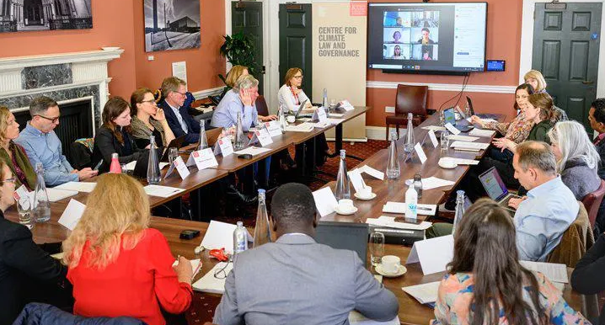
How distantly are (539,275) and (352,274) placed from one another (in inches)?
24.3

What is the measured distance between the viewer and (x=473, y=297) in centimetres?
227

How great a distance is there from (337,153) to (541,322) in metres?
6.51

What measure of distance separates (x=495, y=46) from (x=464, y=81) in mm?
604

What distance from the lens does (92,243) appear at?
104 inches

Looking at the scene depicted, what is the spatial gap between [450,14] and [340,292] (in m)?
7.87

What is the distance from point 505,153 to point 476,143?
0.52 m

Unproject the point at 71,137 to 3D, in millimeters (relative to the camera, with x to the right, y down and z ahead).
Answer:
(-2272, -244, 7146)

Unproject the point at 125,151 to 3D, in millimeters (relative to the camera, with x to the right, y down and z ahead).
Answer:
(-1375, -82, 5670)

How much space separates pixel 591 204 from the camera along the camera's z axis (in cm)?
424

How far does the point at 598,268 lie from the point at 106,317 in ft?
5.74

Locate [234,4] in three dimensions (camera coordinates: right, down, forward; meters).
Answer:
(-0.93, -2.16, 9.95)

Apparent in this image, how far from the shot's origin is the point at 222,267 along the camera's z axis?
324 centimetres

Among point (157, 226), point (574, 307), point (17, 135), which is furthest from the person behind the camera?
point (17, 135)

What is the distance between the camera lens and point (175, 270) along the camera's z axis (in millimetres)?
3091

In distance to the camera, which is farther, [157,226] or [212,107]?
[212,107]

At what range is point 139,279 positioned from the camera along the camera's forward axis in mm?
2635

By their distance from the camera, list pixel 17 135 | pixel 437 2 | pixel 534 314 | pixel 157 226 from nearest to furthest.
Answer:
pixel 534 314
pixel 157 226
pixel 17 135
pixel 437 2

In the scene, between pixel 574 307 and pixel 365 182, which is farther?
pixel 365 182

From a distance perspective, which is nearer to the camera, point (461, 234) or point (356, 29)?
point (461, 234)

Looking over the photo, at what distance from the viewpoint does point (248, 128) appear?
7.15 metres

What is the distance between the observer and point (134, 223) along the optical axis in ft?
8.88

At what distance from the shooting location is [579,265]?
2.85 metres
